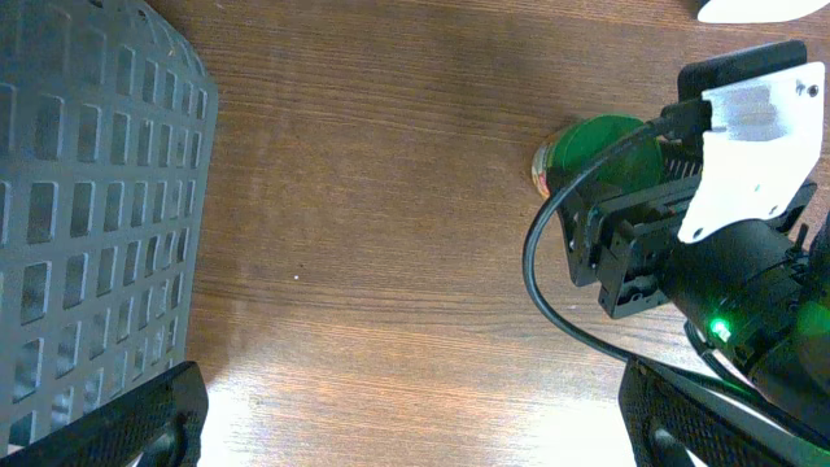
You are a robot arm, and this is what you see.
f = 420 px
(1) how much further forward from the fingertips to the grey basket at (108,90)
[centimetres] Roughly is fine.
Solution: Approximately 15cm.
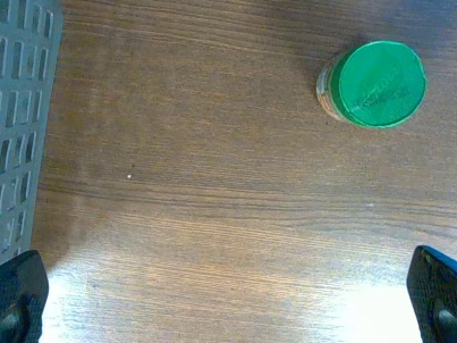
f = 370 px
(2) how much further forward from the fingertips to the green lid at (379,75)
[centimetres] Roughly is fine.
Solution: Approximately 20cm.
